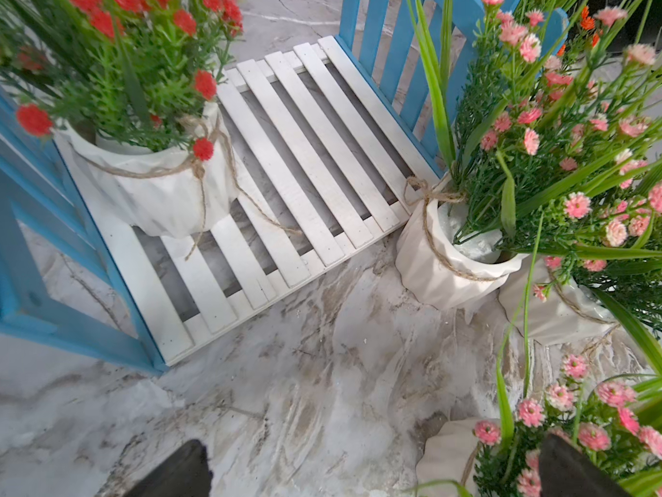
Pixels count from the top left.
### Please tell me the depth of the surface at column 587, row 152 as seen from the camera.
5.6 in.

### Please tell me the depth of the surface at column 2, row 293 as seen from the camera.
4.6 in.

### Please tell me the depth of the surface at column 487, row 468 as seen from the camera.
5.1 in.

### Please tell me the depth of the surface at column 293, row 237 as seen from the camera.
11.4 in.

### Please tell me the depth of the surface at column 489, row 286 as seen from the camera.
9.1 in.

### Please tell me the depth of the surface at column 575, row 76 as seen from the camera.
5.4 in.

